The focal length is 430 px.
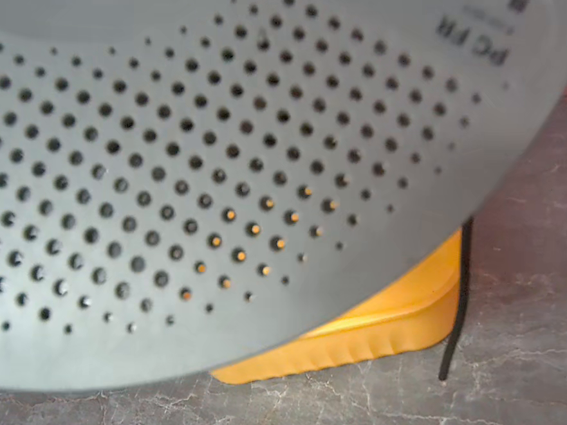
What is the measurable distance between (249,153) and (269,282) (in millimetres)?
21

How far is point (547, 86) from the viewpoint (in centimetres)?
7.3

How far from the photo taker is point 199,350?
7.0 cm

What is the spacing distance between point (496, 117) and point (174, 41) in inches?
2.28

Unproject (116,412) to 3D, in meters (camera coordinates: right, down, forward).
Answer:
(-0.150, 0.171, 0.398)

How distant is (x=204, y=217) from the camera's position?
0.242 feet

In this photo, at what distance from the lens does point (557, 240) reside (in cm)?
33.9

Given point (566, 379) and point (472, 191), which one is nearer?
point (472, 191)

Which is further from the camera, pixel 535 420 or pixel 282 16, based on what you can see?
pixel 535 420

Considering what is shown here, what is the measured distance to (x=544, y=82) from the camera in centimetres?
7.3

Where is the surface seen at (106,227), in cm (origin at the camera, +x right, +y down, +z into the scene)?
(-2.9, 0.3, 7.5)

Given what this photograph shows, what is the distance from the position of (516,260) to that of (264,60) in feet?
1.089

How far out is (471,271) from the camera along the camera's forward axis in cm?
35.0

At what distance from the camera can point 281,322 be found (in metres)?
0.069

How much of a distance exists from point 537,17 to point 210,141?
0.199 feet

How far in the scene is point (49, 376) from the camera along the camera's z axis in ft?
0.233

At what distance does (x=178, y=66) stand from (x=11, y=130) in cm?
3.1

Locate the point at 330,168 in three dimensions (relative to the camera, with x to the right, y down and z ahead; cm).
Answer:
(0.8, -0.7, 7.3)

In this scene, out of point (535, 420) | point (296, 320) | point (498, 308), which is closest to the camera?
point (296, 320)

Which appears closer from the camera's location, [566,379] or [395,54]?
[395,54]

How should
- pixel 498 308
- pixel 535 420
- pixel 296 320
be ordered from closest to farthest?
pixel 296 320 → pixel 535 420 → pixel 498 308

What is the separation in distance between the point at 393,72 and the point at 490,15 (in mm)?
20

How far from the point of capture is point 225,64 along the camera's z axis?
7.9 cm
